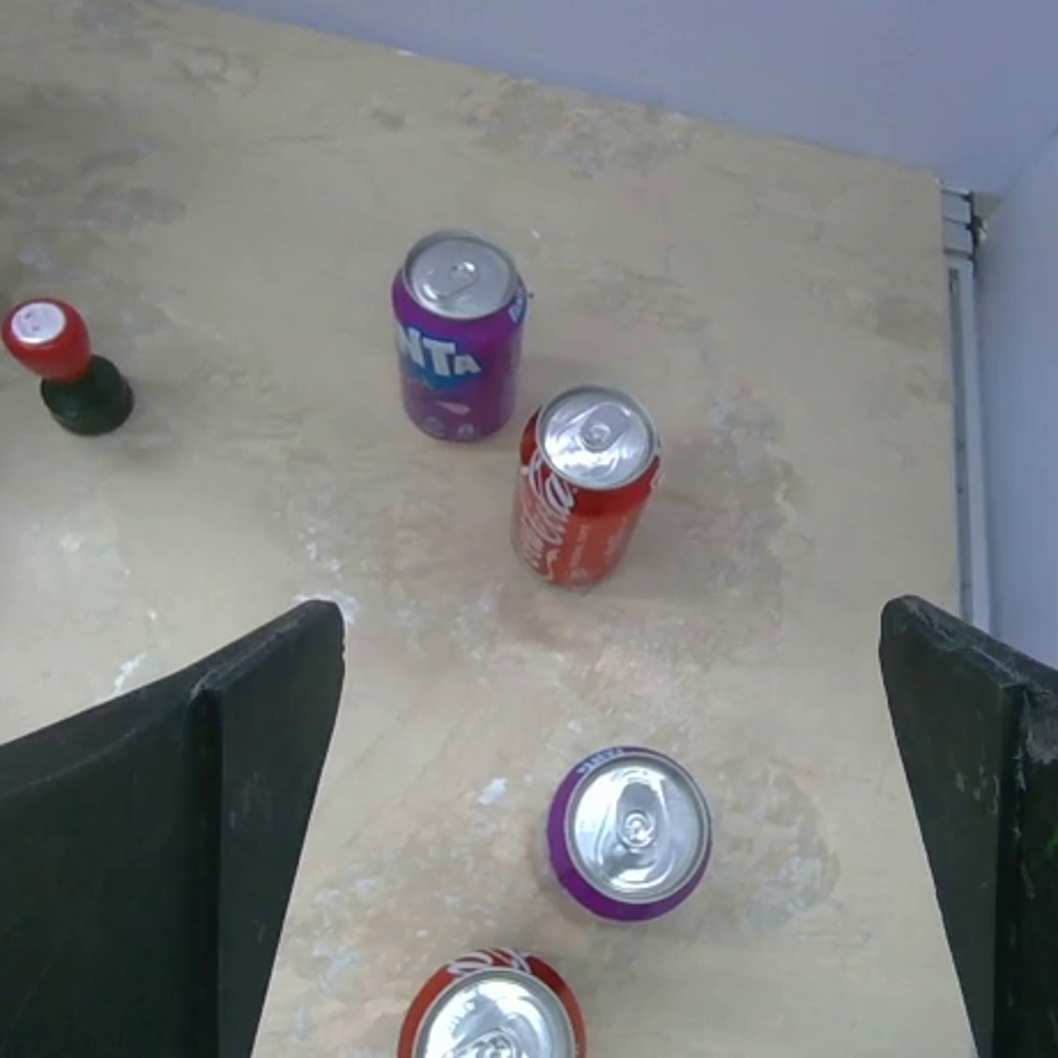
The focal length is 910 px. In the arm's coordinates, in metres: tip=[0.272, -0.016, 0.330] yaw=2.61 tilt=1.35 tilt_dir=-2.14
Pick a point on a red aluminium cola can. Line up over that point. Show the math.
Red aluminium cola can: at (497, 1001)
Where the gripper would land: (519, 840)
Offset right in the picture ≈ -0.009 m
Offset up in the picture ≈ -0.065 m
Picture right, in the arm's axes = (cos(yaw), sin(yaw)) = (cos(2.61), sin(2.61)) = (-0.862, 0.507)
Picture up, in the arm's axes = (-sin(yaw), cos(yaw)) = (-0.507, -0.862)
Move = offset right × picture right + offset up × picture up = -0.009 × (-0.862, 0.507) + (-0.065) × (-0.507, -0.862) = (0.041, 0.051) m
Target = tip + move = (0.272, -0.016) + (0.041, 0.051) = (0.313, 0.035) m
Distance to move = √(0.041² + 0.051²) = 0.065 m
Already lined up (within 0.02 m)? 0.065 ≥ 0.02, so no
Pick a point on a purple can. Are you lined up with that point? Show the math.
Purple can: at (631, 815)
Where the gripper would land: (519, 840)
Offset right in the picture ≈ 0.037 m
Offset up in the picture ≈ -0.003 m
Picture right, in the arm's axes = (cos(yaw), sin(yaw)) = (cos(2.61), sin(2.61)) = (-0.862, 0.507)
Picture up, in the arm's axes = (-sin(yaw), cos(yaw)) = (-0.507, -0.862)
Move = offset right × picture right + offset up × picture up = 0.037 × (-0.862, 0.507) + (-0.003) × (-0.507, -0.862) = (-0.030, 0.021) m
Target = tip + move = (0.272, -0.016) + (-0.030, 0.021) = (0.242, 0.005) m
Distance to move = √((-0.030)² + 0.021²) = 0.037 m
Lined up (within 0.02 m)? 0.037 ≥ 0.02, so no
